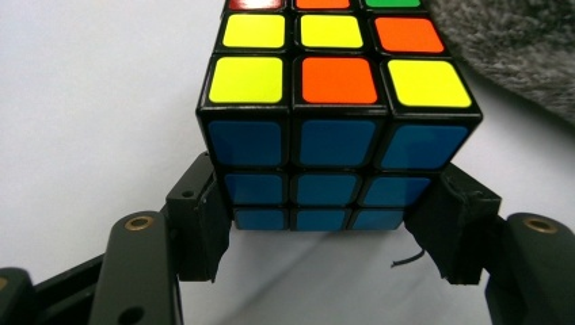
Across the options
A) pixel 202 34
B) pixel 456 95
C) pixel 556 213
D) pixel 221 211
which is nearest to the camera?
pixel 456 95

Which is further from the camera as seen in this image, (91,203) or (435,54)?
(91,203)

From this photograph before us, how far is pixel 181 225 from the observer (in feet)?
0.232

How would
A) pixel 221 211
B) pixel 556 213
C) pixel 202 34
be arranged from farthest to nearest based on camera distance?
pixel 202 34, pixel 556 213, pixel 221 211

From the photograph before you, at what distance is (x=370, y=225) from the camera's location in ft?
0.350

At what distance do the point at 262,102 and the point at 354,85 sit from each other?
0.067ft

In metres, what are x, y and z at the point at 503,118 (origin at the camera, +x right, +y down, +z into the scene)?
(0.103, -0.021, 0.138)

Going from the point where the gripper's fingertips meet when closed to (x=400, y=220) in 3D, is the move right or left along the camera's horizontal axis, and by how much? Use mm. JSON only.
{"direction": "right", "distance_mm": 27}

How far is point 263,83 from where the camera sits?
0.064 m

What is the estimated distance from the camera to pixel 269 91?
63 millimetres

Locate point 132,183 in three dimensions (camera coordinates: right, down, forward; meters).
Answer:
(-0.070, 0.009, 0.132)

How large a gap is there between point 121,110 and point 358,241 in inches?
5.23

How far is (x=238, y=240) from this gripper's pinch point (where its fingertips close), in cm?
3.9

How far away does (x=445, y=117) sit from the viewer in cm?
6.0

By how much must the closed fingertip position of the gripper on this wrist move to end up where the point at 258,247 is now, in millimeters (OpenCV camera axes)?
(-21, 27, 7)

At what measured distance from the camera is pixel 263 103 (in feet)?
0.201

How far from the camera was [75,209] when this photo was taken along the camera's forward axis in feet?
0.417

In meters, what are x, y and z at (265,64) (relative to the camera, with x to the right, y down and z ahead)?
(-0.005, -0.023, 0.067)

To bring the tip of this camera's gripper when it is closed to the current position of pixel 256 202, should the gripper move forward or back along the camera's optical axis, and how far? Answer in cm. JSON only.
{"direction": "back", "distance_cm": 2.5}

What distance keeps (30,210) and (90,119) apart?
0.161ft

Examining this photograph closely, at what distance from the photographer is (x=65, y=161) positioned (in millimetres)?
137

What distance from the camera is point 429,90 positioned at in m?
0.064

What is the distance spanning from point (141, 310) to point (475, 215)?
6.8 centimetres

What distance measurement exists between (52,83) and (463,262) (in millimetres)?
203

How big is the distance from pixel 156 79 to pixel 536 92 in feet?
0.631

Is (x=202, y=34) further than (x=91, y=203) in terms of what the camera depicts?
Yes

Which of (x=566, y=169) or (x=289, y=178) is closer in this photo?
(x=289, y=178)
